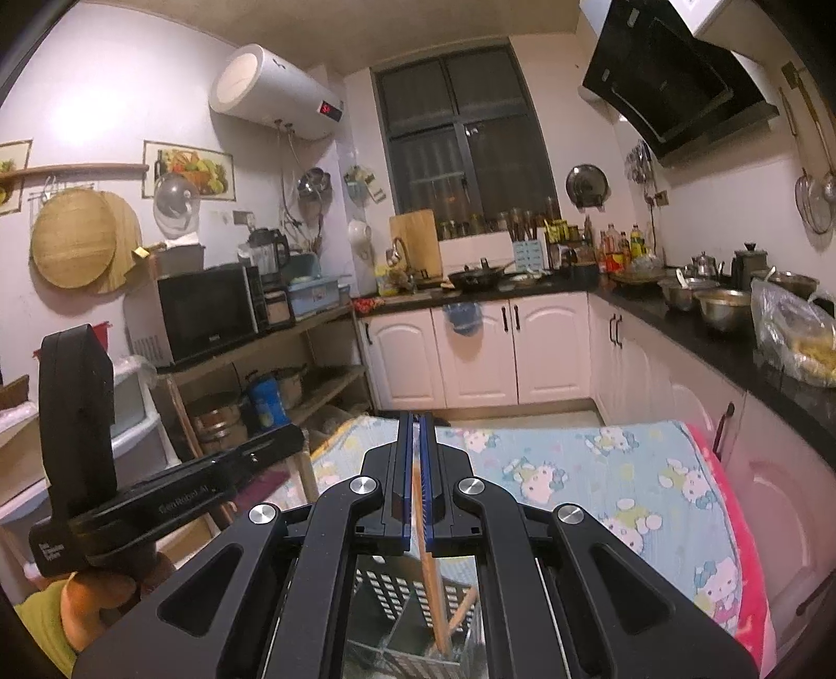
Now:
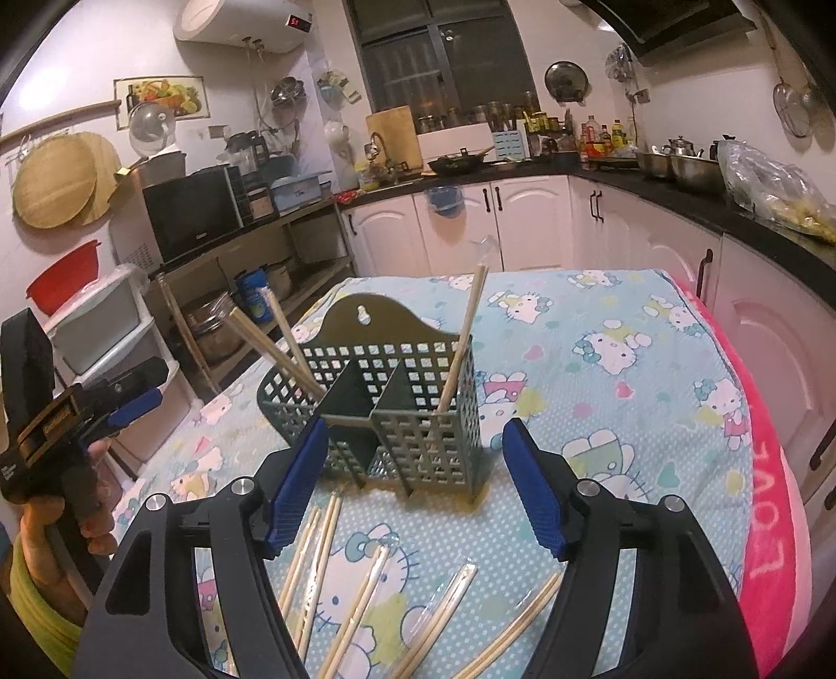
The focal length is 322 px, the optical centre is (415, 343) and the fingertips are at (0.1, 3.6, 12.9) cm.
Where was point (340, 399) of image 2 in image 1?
[353, 619]
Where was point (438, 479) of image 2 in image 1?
out of view
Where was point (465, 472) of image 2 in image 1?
[465, 663]
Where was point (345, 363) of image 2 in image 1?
[359, 582]
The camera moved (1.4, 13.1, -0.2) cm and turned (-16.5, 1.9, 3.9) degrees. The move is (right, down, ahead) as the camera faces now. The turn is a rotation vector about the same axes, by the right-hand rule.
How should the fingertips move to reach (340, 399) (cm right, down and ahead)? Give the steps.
Match in image 1: (353, 619)
Lens distortion: too large to triangulate
Depth ≈ 26.4 cm
Right of the camera ≈ -6.3 cm
Down from the camera ≈ 4.7 cm
Offset = (right, down, depth) - fingertips = (-6.3, 4.7, 26.4) - (0.1, 3.6, 12.9) = (-6.4, 1.1, 13.5) cm
If I closed now, would that point be between the fingertips? no
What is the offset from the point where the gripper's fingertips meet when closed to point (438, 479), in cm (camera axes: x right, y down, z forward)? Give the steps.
Match in image 1: out of view, so can't triangulate
Depth ≈ 25.1 cm
Right of the camera ≈ 1.9 cm
Down from the camera ≈ 11.4 cm
Offset = (right, down, depth) - fingertips = (1.9, 11.4, 25.1) - (0.1, 3.6, 12.9) = (1.8, 7.8, 12.2) cm
If I closed now, would that point be between the fingertips? no
